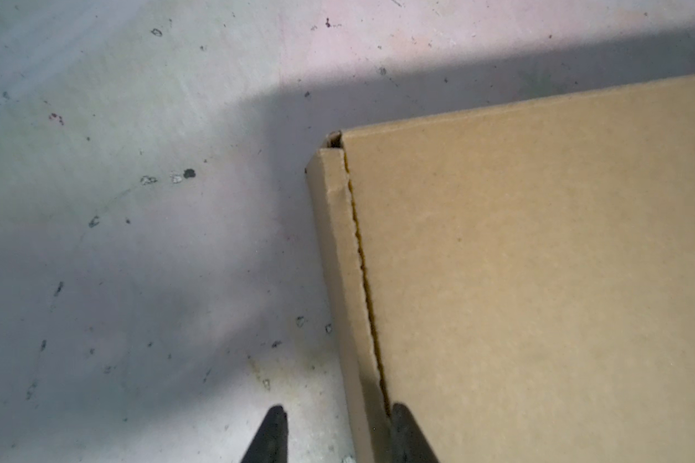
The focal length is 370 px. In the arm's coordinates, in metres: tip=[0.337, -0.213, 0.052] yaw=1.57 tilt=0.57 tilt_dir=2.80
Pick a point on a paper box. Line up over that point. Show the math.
Paper box: pixel (623, 273)
Going straight down, the gripper lands at: (305, 363)
Offset right in the picture ≈ 0.092 m
Offset up in the picture ≈ 0.032 m
Picture right, in the arm's axes = (cos(yaw), sin(yaw)) = (cos(1.57), sin(1.57)) = (0.001, 1.000)
Picture up, in the arm's axes = (-sin(yaw), cos(yaw)) = (-1.000, 0.001)
Move = offset right × picture right + offset up × picture up = 0.092 × (0.001, 1.000) + 0.032 × (-1.000, 0.001) = (-0.032, 0.092) m
New position = tip + move = (0.337, -0.213) + (-0.032, 0.092) = (0.305, -0.121) m
Distance to move = √((-0.032)² + 0.092²) = 0.097 m
Lined up to begin with (within 0.02 m)? 0.097 ≥ 0.02, so no
